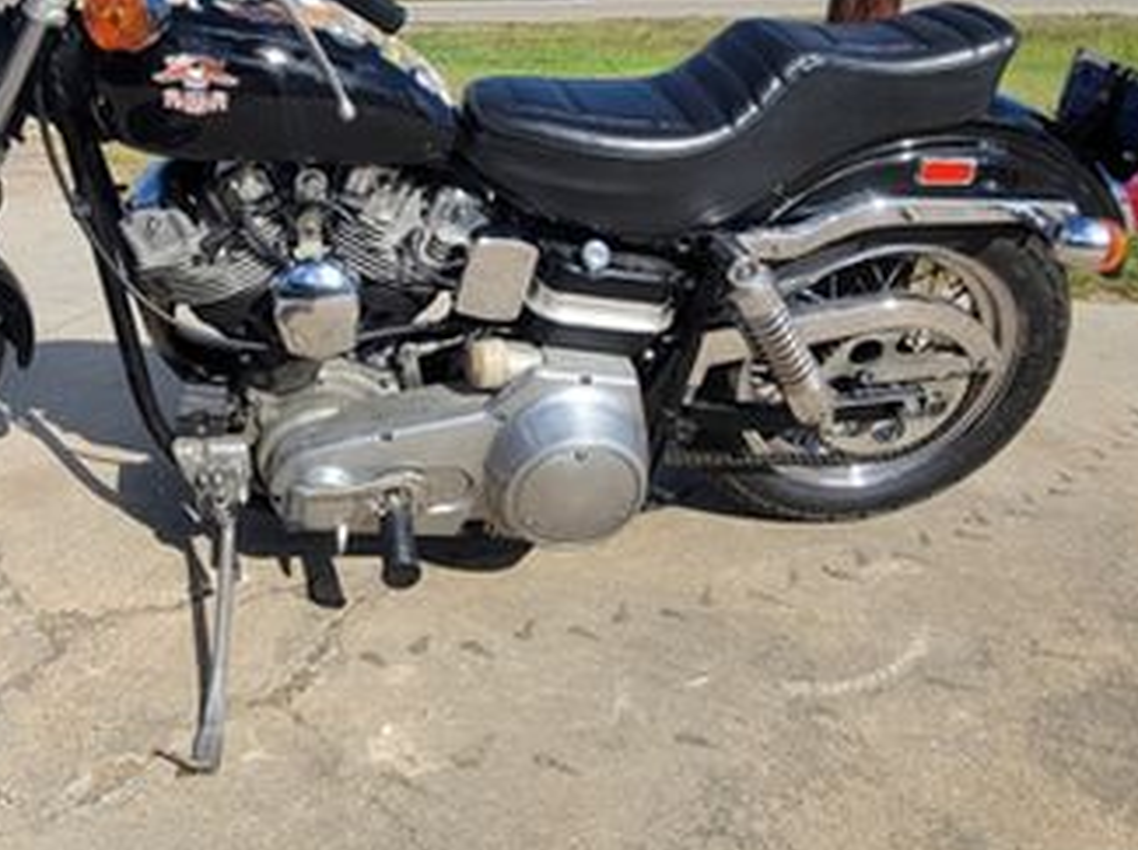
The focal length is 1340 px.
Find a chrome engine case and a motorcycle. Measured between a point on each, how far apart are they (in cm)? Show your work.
Chrome engine case: at (463, 452), depth ~ 176.4 cm
Motorcycle: at (327, 243), depth ~ 174.2 cm
Offset in the image plane ~ 32.9 cm
Depth offset = 176.4 - 174.2 = 2.2 cm
Straight-line distance = sqrt(offset in the image plane**2 + depth offset**2) = sqrt(32.9**2 + 2.2**2) = 33.0 cm
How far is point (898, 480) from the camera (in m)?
2.06
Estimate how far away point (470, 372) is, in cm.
178.2
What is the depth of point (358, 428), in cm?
174.5
